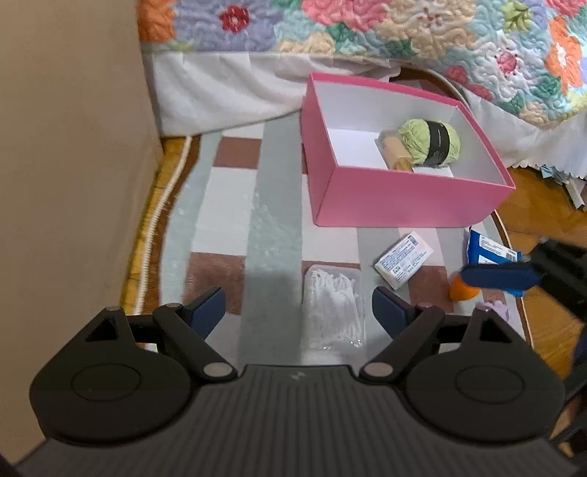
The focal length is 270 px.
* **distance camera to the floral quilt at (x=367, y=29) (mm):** 337
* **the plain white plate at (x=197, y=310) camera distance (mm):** Not in view.
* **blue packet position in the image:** (x=488, y=250)
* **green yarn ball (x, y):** (x=431, y=141)
